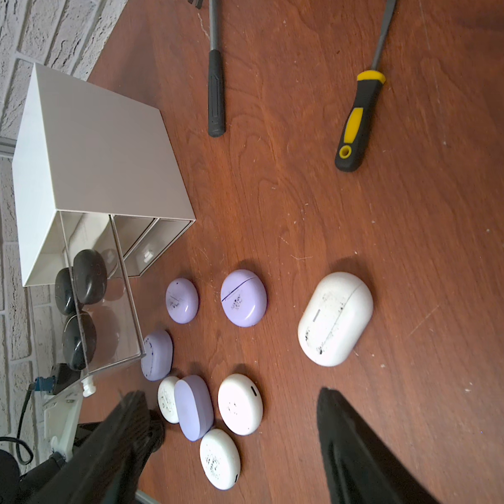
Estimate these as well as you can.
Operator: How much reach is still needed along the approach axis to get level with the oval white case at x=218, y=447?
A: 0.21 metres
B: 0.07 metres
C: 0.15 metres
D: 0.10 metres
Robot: D: 0.10 metres
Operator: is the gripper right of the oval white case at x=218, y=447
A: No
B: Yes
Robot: B: Yes
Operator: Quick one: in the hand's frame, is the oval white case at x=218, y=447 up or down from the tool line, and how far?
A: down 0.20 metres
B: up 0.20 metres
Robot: A: down 0.20 metres
